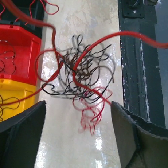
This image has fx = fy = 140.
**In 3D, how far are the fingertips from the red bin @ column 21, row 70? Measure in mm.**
Approximately 270 millimetres

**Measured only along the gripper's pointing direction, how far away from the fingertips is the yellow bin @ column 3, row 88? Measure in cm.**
Approximately 12.5 centimetres

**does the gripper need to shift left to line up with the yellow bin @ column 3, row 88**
Yes

